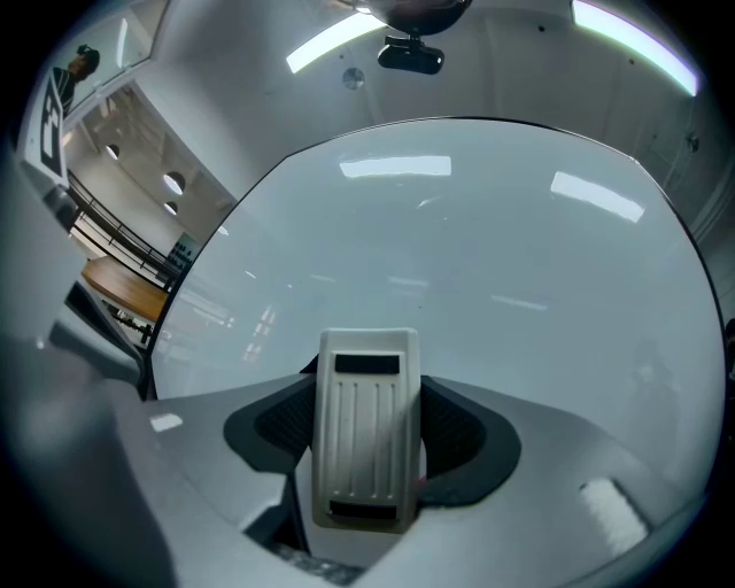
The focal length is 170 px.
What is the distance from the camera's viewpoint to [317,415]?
0.276 ft

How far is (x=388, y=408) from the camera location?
81 mm

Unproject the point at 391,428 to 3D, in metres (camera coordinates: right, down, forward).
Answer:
(0.012, 0.073, 0.076)

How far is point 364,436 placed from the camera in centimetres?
7.5

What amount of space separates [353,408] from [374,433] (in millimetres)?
18

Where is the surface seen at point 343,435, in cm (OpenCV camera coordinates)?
(-1.3, 7.9, 7.7)

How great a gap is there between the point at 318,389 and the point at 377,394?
0.03 metres

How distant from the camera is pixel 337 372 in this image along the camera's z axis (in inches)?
3.56

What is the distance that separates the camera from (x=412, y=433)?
0.07 m

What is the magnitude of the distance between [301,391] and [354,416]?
31 millimetres

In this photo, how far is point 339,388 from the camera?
0.09m

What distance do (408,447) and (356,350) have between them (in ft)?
0.20

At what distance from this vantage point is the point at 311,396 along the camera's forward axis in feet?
0.29

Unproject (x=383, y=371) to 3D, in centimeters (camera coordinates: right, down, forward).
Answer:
(0.8, 4.4, 8.8)

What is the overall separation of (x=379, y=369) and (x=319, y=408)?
0.135 ft

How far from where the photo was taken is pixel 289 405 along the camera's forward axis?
70 mm

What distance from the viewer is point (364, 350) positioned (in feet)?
0.31
